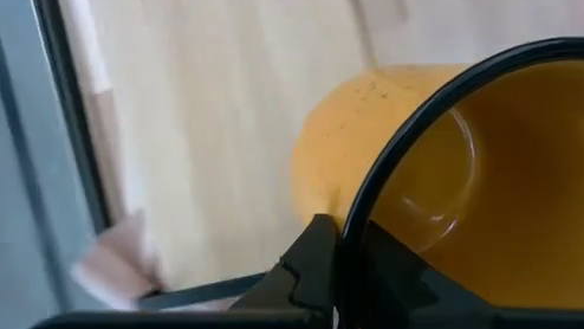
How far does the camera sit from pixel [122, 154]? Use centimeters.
approx. 47.8 centimeters
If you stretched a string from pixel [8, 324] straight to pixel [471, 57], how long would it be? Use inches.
approx. 84.9 inches
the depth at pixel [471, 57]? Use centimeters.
approx. 36.1 centimeters
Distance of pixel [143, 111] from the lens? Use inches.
approx. 18.4 inches
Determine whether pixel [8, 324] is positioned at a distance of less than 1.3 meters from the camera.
no
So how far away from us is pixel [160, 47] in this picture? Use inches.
approx. 18.0 inches
